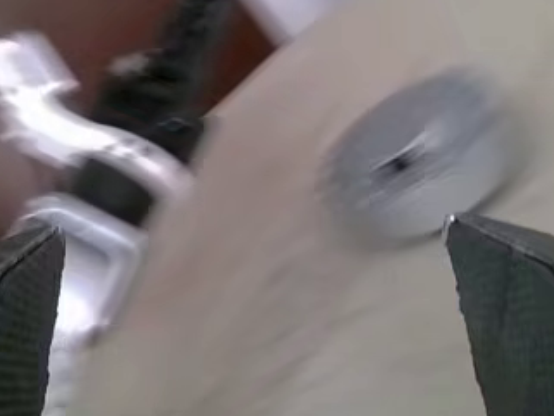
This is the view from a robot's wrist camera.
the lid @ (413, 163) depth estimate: 340 millimeters
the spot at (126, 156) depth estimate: 313 millimeters
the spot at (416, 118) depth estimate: 357 millimeters
